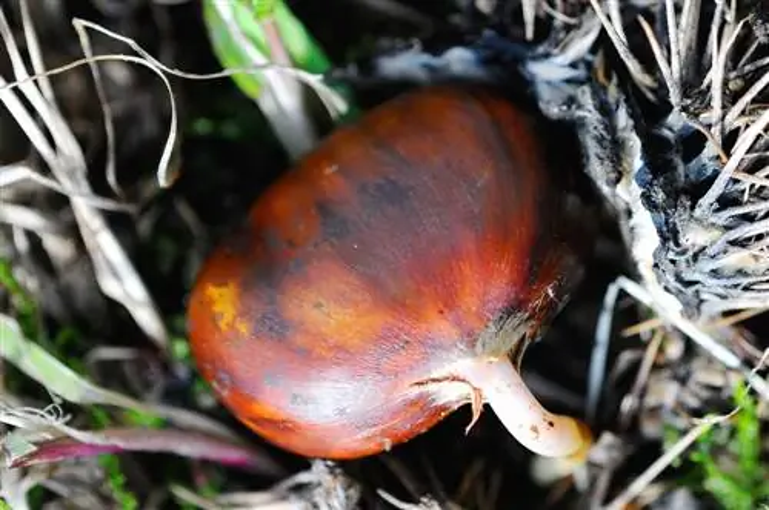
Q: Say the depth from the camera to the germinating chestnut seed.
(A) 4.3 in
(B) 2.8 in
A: A
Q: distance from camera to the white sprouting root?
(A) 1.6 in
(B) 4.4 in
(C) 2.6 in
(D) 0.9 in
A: B
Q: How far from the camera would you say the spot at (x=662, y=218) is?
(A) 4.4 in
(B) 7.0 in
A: A
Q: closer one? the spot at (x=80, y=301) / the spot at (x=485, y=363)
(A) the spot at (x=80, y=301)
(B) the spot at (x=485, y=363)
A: B
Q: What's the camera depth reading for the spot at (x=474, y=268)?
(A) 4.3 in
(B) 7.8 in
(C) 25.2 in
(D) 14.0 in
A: A
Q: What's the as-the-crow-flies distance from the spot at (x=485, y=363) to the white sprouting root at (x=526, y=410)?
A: 0.2 in.
